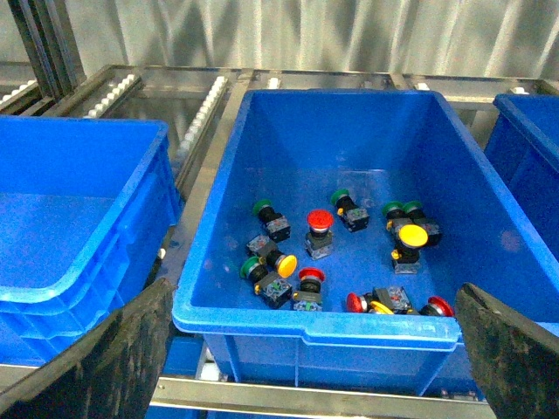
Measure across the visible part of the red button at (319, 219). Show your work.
Physical span ≈ 3.9 cm
Edge pixels: (307, 219), (334, 219)
Span in pixels = 334 − 307 = 27 px
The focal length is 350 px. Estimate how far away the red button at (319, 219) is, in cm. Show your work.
Depth = focal length × physical span / span in pixels = 350 × 3.9 / 27 = 50.6 cm
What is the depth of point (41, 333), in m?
0.34
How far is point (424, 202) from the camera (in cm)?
62.7
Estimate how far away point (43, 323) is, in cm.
33.0
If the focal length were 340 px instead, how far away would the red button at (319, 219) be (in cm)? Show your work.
Depth = focal length × physical span / span in pixels = 340 × 3.9 / 27 = 49.1 cm
